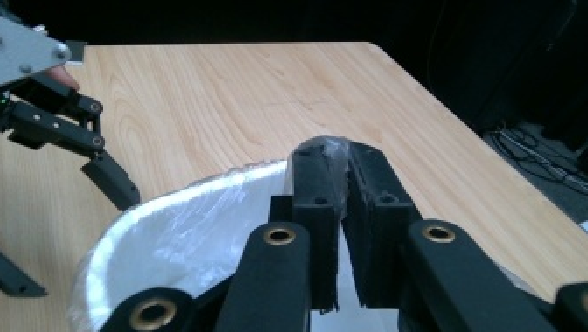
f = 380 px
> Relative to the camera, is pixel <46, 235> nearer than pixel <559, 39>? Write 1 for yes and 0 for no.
1
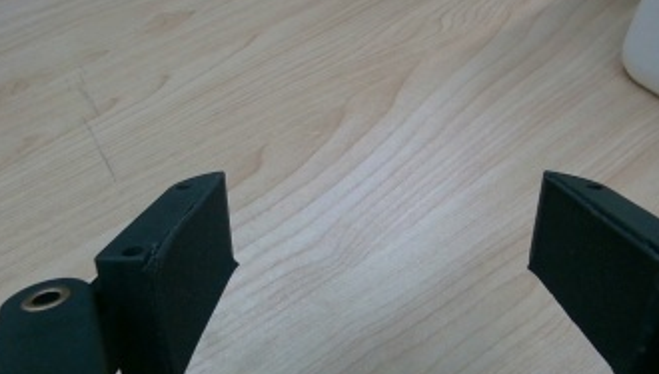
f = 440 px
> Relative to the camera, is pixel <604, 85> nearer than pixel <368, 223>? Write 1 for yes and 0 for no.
0
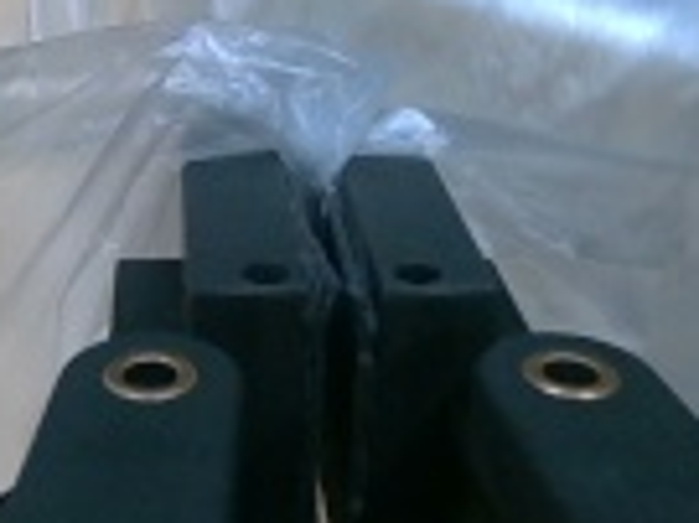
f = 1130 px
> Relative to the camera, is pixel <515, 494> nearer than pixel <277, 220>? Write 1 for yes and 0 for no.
1
